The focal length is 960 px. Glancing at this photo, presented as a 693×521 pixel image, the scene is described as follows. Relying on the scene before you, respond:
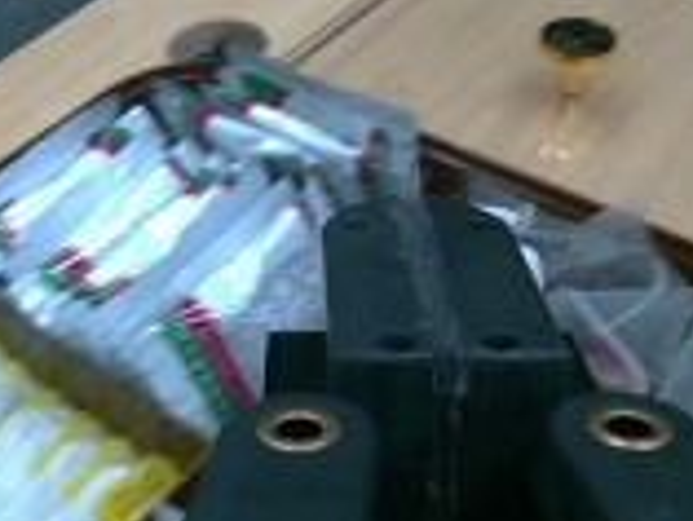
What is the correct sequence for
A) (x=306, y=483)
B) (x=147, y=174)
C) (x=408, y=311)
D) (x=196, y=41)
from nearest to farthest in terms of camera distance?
(x=306, y=483), (x=408, y=311), (x=147, y=174), (x=196, y=41)

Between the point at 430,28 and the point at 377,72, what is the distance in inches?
1.78

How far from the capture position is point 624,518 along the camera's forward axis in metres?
0.07

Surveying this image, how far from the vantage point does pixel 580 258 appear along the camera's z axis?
0.27m

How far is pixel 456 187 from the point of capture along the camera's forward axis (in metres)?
0.31

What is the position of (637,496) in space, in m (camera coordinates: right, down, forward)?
(0.022, 0.018, 0.070)

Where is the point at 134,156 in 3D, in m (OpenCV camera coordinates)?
(-0.072, -0.035, 0.326)

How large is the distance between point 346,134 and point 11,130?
7.48 inches

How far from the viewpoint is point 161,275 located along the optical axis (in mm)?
270

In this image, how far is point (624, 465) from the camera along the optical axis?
0.243ft

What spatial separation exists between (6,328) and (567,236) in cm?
17.1

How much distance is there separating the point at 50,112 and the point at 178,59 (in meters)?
0.07

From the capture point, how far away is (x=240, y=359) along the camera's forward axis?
268 mm

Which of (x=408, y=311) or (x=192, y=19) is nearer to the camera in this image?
(x=408, y=311)

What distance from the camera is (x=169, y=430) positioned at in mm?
260

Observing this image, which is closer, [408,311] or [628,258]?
[408,311]

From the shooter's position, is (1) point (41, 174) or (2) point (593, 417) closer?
(2) point (593, 417)

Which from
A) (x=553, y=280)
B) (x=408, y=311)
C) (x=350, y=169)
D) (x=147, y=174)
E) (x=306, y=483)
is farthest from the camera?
(x=147, y=174)

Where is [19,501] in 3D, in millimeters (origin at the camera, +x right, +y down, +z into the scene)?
(-88, 65, 256)

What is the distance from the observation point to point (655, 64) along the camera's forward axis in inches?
17.83

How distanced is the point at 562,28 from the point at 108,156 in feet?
0.67

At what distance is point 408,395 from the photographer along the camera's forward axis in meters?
0.09

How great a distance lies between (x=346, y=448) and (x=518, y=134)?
0.36 m
